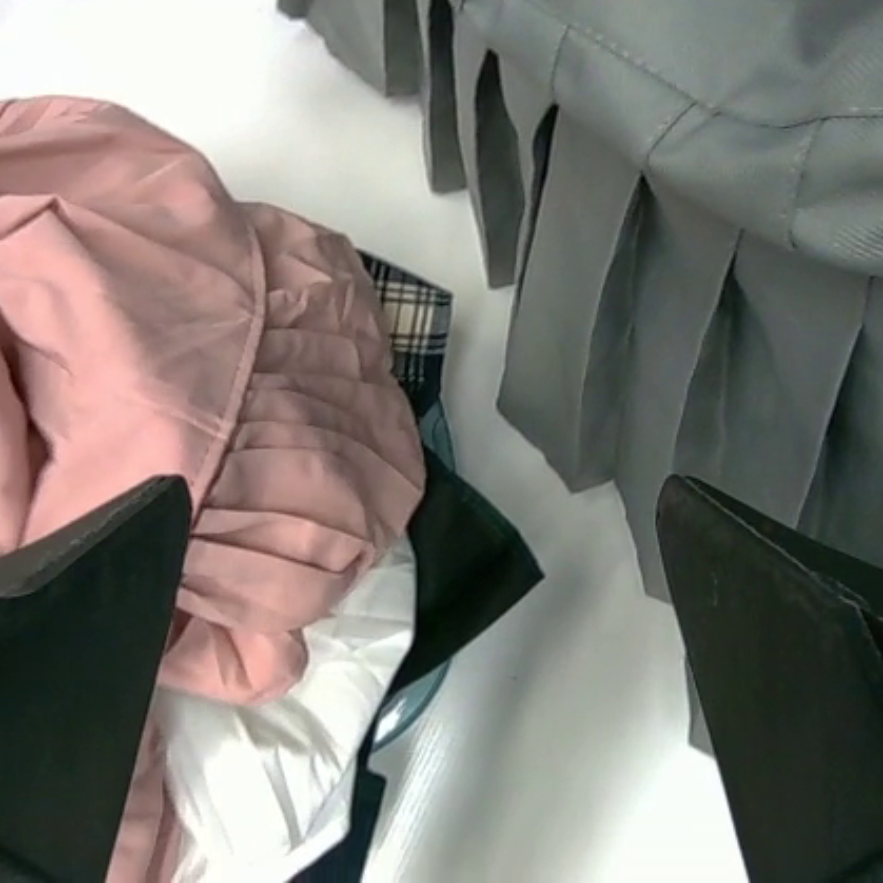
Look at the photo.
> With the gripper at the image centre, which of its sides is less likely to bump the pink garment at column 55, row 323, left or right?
right
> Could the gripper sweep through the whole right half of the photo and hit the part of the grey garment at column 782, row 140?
yes
